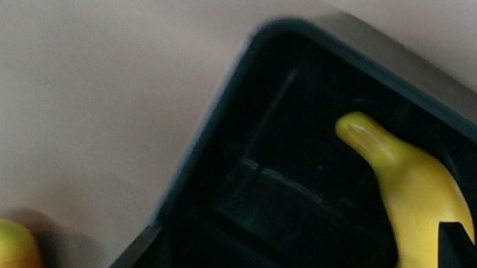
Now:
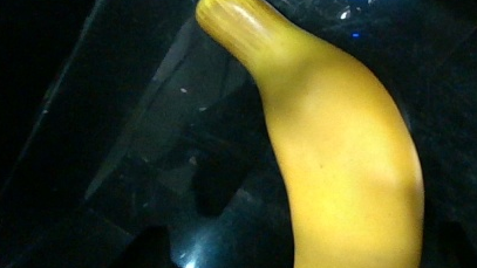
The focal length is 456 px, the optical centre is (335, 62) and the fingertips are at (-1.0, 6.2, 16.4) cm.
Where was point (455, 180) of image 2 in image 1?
out of view
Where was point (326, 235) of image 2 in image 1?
[420, 258]
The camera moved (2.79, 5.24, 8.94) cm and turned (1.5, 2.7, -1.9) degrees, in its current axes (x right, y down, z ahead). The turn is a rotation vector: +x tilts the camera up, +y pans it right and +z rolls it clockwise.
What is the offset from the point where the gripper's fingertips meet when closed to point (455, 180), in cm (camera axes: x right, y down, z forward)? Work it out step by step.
In image 1: out of view, so can't triangulate
Estimated depth: about 14.6 cm
Right of the camera = (x - centre x) * depth / focal length = (455 - 335) * 14.6 / 456 = 3.8 cm
Down from the camera = (y - centre y) * depth / focal length = (180 - 62) * 14.6 / 456 = 3.8 cm
Offset = (right, down, depth) - fingertips = (3.8, 3.8, 14.6) - (-1.0, 6.2, 16.4) = (4.8, -2.4, -1.8) cm
Would closing now pinch that exact spot? no
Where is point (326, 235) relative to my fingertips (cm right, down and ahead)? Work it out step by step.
In image 1: (420, 258)
Lens distortion: small
With the camera's turn undone = (420, 258) rotated by (-1.5, -2.7, 1.9) degrees = (392, 273)
Parallax in x = 392 - 326 = 66 px
Pixels from centre = 392 - 335 = 57 px
Depth = (focal length * move right - pixels from centre * move ahead) / parallax = (456 * 2.79 - 57 * 8.94) / 66 = (1272.24 - 509.58) / 66 = 762.66 / 66 = 11.6 cm
Right of the camera = (x - centre x) * depth / focal length = (326 - 335) * 11.6 / 456 = -0.2 cm
Down from the camera = (y - centre y) * depth / focal length = (235 - 62) * 11.6 / 456 = 4.4 cm
Offset = (right, down, depth) - fingertips = (-0.2, 4.4, 11.6) - (-1.0, 6.2, 16.4) = (0.8, -1.8, -4.8) cm
Would closing now pinch that exact spot? no
